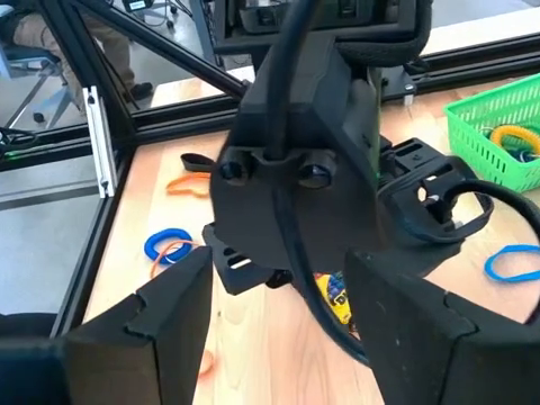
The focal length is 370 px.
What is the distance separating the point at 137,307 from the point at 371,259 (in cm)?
6.0

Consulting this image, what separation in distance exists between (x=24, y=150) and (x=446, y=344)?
701mm

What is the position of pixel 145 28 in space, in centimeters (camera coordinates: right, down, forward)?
(-15.4, -21.6, 44.1)

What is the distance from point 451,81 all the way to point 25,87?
3.429m

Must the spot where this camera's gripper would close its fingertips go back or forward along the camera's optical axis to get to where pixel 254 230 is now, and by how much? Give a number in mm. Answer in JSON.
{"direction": "forward", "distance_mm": 28}

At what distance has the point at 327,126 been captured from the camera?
4.17 inches

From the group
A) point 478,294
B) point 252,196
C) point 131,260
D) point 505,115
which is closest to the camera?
point 252,196

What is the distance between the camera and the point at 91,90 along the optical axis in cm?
47.9

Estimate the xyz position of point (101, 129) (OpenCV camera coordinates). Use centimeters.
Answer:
(-22.9, -9.9, 48.2)

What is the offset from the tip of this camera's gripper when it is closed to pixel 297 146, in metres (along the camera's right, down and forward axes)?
(0.004, -0.035, 0.003)

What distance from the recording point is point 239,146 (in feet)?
0.383

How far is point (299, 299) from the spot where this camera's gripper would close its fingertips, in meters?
0.240

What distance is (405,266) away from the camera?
7.25 inches

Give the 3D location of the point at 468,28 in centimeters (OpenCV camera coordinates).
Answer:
(33.0, -29.0, 62.4)

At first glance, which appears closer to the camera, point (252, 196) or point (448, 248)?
point (252, 196)

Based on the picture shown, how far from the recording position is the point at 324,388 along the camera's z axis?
28.4cm

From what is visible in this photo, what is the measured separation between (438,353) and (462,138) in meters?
0.387

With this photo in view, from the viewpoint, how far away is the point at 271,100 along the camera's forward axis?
102 millimetres

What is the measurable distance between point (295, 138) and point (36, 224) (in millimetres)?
1997

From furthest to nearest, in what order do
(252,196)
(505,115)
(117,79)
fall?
(117,79)
(505,115)
(252,196)

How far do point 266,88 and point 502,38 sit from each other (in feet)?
1.961

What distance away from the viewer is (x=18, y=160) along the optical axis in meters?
0.579

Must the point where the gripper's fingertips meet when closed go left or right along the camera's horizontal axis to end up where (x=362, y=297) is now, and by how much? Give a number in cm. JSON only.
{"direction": "right", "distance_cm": 2.0}

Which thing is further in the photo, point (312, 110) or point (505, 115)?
point (505, 115)

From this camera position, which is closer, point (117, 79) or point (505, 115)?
point (505, 115)

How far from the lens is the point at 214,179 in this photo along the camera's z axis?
0.125 m

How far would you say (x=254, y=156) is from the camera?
0.377 feet
